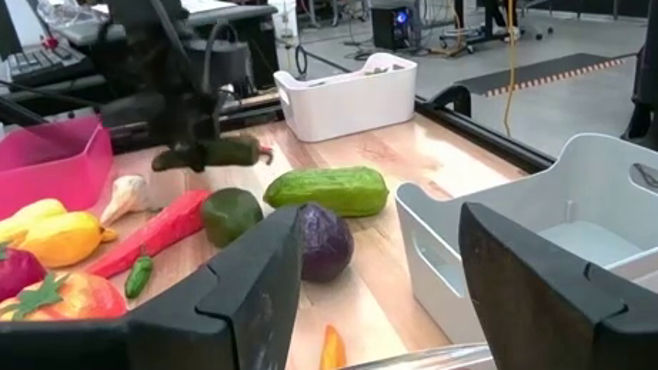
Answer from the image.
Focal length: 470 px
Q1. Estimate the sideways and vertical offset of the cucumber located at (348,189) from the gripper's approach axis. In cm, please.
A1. Left 0.2 centimetres and down 13.7 centimetres.

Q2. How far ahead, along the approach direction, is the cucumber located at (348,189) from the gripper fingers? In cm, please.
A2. Around 30.2 centimetres.

